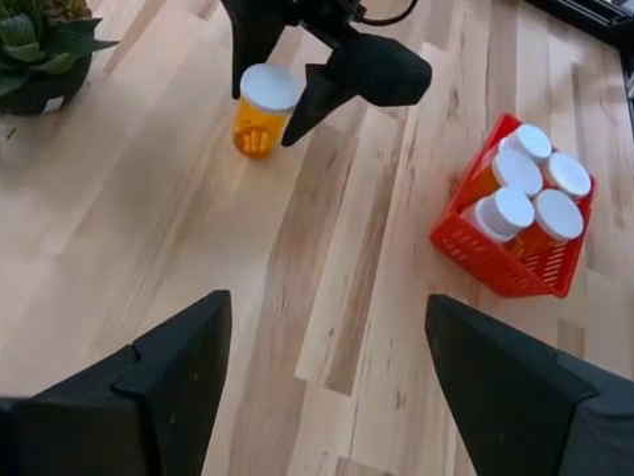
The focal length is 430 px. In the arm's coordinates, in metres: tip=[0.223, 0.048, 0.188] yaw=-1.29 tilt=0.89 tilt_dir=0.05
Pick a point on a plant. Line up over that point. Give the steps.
Plant: at (9, 46)
Spot straight below the gripper: (231, 415)
Error right in the image ≈ -0.151 m
Error up in the image ≈ 0.170 m
Image right, in the arm's axes = (cos(yaw), sin(yaw)) = (cos(-1.29), sin(-1.29)) = (0.277, -0.961)
Image up, in the arm's axes = (-sin(yaw), cos(yaw)) = (0.961, 0.277)
Move = error right * image right + error up * image up = -0.151 * (0.277, -0.961) + 0.170 * (0.961, 0.277) = (0.122, 0.192) m
Target = tip + move = (0.223, 0.048) + (0.122, 0.192) = (0.345, 0.240) m
Length of the move = sqrt(0.122^2 + 0.192^2) = 0.227 m
Lined up before moving (within 0.02 m)? 0.227 >= 0.02, so no
